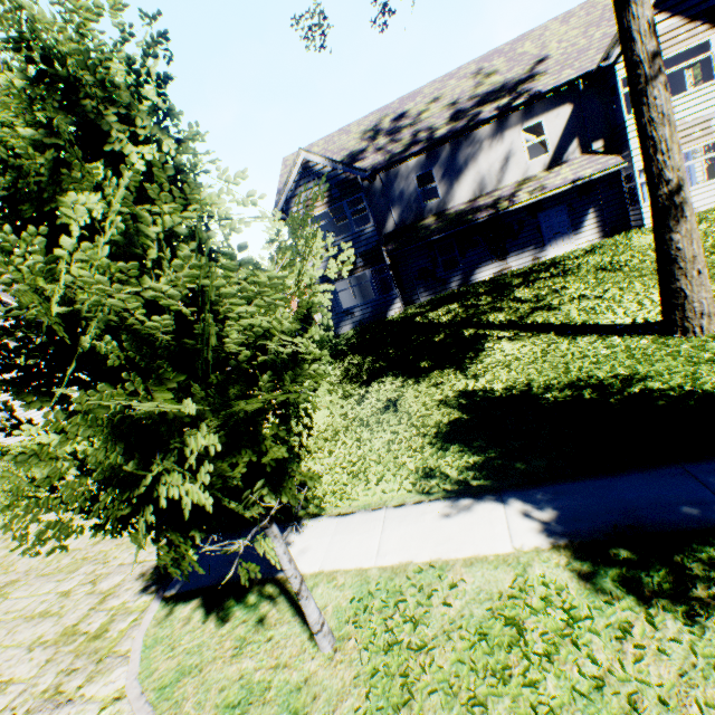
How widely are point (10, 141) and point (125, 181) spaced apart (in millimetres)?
687

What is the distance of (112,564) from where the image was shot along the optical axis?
23.9 ft

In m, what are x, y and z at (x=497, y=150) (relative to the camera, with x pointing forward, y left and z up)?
(16.59, -6.51, 9.62)

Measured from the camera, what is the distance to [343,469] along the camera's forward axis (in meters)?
7.31

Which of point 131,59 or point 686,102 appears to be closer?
point 131,59

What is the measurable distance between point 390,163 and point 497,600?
18.3 m

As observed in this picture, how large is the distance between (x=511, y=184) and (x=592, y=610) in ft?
58.2

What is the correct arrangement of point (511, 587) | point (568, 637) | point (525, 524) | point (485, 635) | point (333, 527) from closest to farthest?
1. point (568, 637)
2. point (485, 635)
3. point (511, 587)
4. point (525, 524)
5. point (333, 527)

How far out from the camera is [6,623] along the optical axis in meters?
6.50

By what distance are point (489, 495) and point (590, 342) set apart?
17.0 feet

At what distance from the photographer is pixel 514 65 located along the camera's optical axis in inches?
698

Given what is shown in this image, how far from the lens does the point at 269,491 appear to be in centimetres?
322

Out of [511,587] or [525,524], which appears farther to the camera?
[525,524]

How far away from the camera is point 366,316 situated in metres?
19.0

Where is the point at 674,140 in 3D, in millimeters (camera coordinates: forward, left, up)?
(6465, -5727, 3929)

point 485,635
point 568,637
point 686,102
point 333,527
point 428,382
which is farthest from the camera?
point 686,102

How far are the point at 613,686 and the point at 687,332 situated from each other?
7011mm

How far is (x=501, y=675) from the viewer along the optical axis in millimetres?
3037

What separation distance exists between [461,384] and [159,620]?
7.24 meters

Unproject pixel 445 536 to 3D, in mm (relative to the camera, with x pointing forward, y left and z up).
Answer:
(4781, -1173, -2398)

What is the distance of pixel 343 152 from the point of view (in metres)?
20.4

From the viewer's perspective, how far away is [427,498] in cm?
566

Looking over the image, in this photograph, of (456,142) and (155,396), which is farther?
(456,142)
